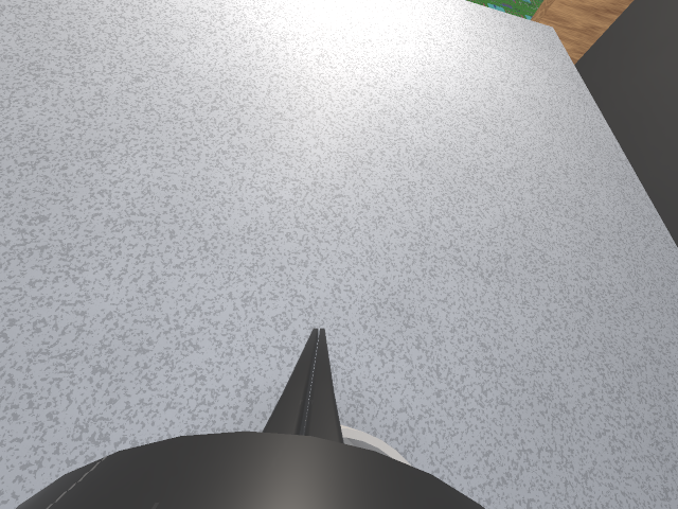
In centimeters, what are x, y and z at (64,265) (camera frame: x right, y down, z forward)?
(-17.6, 0.7, 18.8)

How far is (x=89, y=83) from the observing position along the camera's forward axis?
0.255 m

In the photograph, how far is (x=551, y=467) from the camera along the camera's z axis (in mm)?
201

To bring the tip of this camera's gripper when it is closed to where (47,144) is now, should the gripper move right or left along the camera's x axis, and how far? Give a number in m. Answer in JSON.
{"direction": "left", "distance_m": 0.209}

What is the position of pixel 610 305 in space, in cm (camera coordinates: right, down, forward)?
(25.5, 4.8, 27.6)

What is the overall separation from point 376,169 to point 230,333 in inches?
7.71

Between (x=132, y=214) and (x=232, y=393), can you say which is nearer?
(x=232, y=393)

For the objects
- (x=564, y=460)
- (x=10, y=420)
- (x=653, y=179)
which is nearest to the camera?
(x=10, y=420)

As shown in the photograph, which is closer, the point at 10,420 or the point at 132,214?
the point at 10,420

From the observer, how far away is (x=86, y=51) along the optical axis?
0.269 metres

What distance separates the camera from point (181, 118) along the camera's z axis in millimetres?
260

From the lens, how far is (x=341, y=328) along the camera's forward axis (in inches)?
8.28

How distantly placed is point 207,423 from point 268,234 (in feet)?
0.424

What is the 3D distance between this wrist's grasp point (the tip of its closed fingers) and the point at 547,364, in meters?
0.201

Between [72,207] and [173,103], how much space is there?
0.125 meters

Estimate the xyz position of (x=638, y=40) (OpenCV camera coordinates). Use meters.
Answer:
(0.508, -0.363, 0.500)

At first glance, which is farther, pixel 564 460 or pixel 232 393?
pixel 564 460

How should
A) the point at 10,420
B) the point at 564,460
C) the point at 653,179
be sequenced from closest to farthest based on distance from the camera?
the point at 10,420
the point at 564,460
the point at 653,179

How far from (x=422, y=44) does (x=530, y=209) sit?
278 millimetres

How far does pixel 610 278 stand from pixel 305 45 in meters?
0.415

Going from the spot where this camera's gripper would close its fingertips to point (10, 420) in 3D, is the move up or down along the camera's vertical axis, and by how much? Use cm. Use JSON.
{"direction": "down", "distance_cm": 4.6}

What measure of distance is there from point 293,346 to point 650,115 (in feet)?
2.163

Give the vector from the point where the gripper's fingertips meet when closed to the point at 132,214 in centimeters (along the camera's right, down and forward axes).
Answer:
(-13.9, -6.8, 6.4)

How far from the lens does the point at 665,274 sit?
31.3 cm

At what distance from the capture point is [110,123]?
24.2 cm

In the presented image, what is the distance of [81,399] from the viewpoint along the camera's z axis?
6.34 inches

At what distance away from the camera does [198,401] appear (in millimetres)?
173
